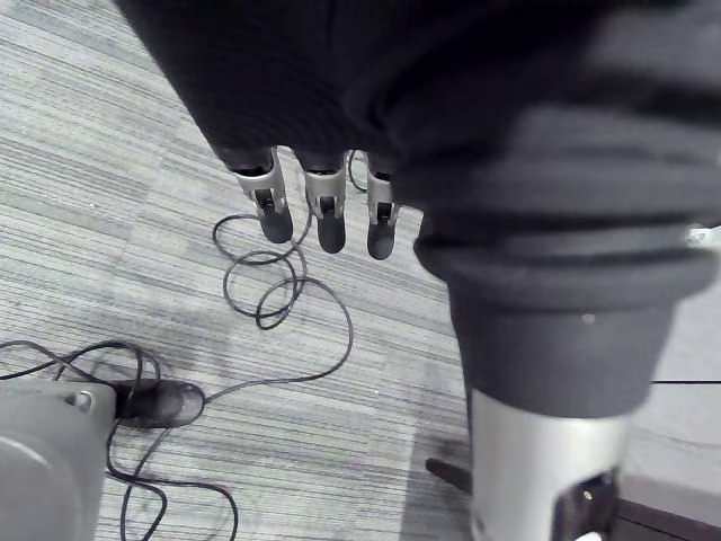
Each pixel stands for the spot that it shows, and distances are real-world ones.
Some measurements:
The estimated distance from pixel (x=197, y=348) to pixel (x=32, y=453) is 341 millimeters.
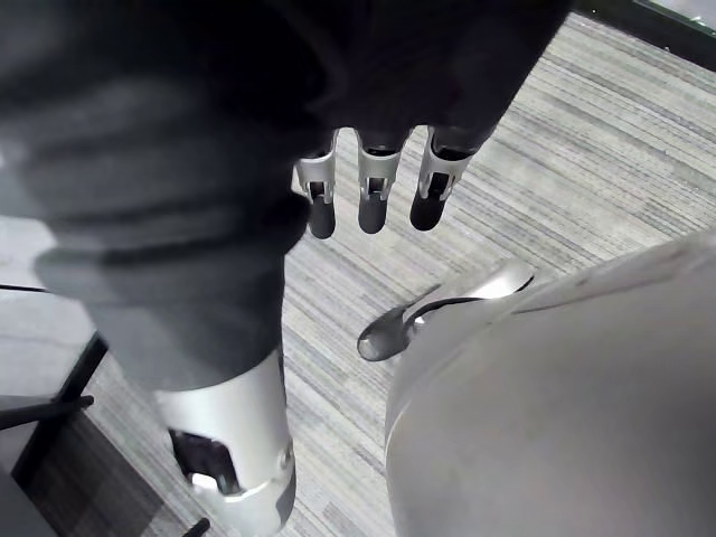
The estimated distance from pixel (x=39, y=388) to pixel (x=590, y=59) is 1201 millimeters.
